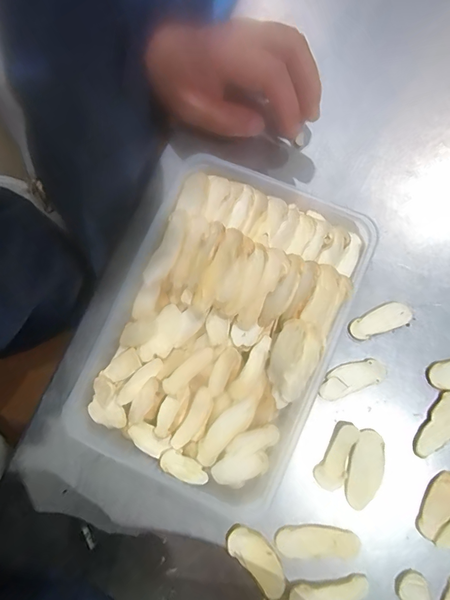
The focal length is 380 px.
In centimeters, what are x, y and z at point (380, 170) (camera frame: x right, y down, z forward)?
(12.6, -10.5, 30.8)

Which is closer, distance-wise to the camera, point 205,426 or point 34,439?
point 205,426

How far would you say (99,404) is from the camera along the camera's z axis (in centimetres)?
28.4

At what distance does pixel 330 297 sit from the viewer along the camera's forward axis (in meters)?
0.268

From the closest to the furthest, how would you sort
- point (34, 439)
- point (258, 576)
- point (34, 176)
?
point (34, 176) → point (258, 576) → point (34, 439)

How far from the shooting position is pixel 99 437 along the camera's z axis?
11.17 inches

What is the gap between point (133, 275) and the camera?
296 mm

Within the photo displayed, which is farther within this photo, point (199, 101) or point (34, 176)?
point (199, 101)

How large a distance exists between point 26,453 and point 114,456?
0.078 m

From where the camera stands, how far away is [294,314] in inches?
10.57

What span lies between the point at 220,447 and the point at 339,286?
0.142 metres

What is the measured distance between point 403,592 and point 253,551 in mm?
105

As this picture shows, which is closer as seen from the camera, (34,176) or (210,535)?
(34,176)

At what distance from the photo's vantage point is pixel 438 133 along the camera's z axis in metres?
0.308

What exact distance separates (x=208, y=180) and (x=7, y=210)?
0.142 meters

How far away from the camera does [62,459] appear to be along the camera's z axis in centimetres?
29.2

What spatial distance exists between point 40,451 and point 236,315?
187mm

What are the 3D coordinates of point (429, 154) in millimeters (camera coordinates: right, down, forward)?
(164, -116, 305)

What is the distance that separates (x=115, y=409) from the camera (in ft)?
0.923

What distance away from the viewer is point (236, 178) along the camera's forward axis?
0.290 meters

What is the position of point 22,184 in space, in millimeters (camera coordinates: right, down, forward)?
(-102, -58, 192)

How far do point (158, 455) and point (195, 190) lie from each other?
0.197 meters

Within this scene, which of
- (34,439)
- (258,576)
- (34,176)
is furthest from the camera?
(34,439)
